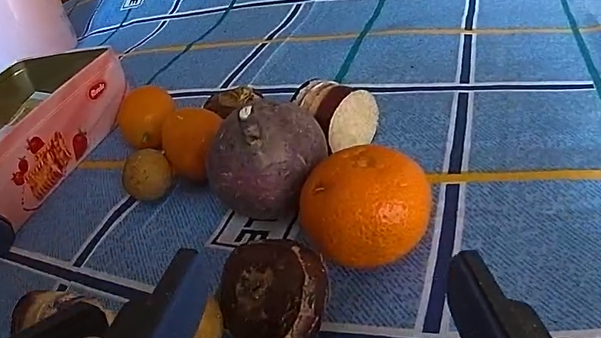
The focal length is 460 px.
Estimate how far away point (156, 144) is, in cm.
25.1
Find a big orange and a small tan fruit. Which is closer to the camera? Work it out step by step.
Big orange: at (366, 198), depth ≈ 14.6 cm
Small tan fruit: at (148, 171), depth ≈ 20.5 cm
Depths: 14.6 < 20.5
Closer: big orange
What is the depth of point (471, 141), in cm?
20.8
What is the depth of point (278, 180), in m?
0.17
